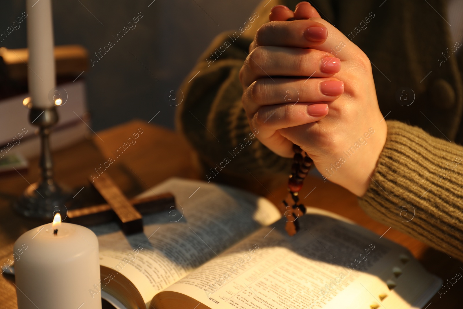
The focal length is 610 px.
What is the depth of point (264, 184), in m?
0.621
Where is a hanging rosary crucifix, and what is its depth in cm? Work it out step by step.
Pixel: (294, 190)
Edges: (289, 235), (301, 148)
Size in pixels = sqrt((301 - 289)^2 + (235 - 148)^2) = 88 px
Real size ≈ 6.9 cm
Depth = focal length * real size / size in pixels = 610 * 6.9 / 88 = 47.8 cm
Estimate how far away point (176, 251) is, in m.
0.479
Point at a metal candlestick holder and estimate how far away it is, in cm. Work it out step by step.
Pixel: (46, 185)
Edges: (41, 217), (46, 108)
Size in pixels = sqrt((46 - 41)^2 + (217 - 108)^2) = 109 px
Real size ≈ 9.6 cm
Depth = focal length * real size / size in pixels = 610 * 9.6 / 109 = 53.7 cm
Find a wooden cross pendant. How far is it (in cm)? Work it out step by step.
Pixel: (119, 207)
Edges: (67, 211), (174, 206)
Size in pixels = sqrt((174 - 67)^2 + (211 - 206)^2) = 107 px
Real size ≈ 8.9 cm
Depth = focal length * real size / size in pixels = 610 * 8.9 / 107 = 50.7 cm
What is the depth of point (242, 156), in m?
0.586
